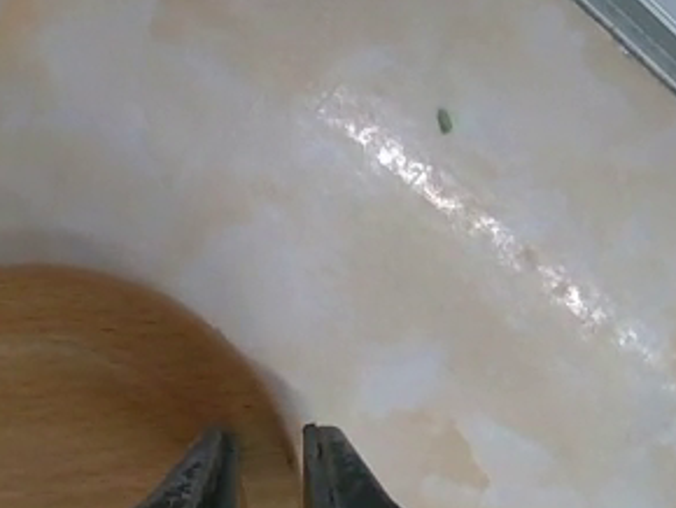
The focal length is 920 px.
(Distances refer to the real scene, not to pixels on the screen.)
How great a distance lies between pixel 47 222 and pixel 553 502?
0.10 metres

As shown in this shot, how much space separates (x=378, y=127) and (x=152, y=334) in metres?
0.05

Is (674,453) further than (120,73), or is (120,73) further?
(674,453)

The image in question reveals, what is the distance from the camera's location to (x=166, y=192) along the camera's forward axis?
0.15 meters

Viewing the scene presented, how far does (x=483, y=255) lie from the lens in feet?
0.52

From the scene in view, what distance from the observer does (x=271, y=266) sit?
0.499ft

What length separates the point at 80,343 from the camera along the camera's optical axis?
14.4 cm

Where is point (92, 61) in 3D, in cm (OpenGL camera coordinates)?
(-3.8, 3.0, -14.3)

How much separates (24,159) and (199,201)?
0.03 m

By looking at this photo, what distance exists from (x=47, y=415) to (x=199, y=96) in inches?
2.24

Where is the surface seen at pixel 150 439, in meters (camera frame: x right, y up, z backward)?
(-0.031, -0.031, -0.148)

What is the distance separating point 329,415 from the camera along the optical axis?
157mm

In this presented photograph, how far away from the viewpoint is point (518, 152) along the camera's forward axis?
155 mm

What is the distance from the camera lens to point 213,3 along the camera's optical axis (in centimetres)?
14.4

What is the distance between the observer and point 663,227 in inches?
6.34

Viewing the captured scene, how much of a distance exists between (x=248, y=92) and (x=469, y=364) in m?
0.06

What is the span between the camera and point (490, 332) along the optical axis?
0.523 feet

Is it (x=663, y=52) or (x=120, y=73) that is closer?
(x=120, y=73)

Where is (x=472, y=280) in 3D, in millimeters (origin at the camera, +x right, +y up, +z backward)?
(23, -5, -158)

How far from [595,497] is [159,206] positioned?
0.10 meters
